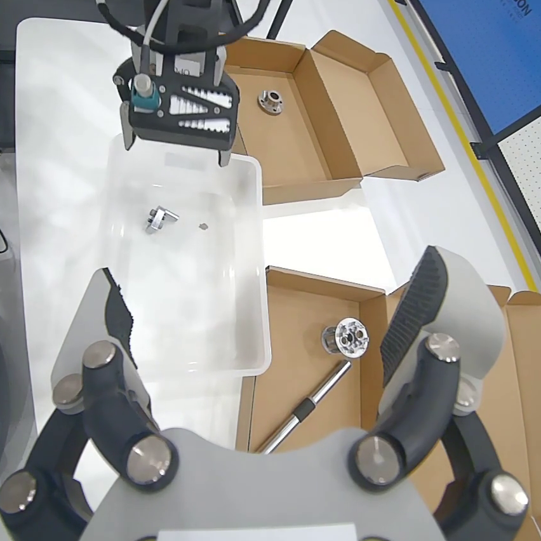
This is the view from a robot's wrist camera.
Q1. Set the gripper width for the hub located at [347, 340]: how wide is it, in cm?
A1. Roughly 6.9 cm.

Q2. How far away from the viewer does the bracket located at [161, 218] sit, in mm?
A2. Roughly 448 mm.

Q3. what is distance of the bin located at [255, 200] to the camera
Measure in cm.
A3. Roughly 43.3 cm.

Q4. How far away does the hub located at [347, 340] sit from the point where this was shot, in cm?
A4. Roughly 44.6 cm.

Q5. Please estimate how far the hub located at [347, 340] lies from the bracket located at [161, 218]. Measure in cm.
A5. Roughly 32.3 cm.

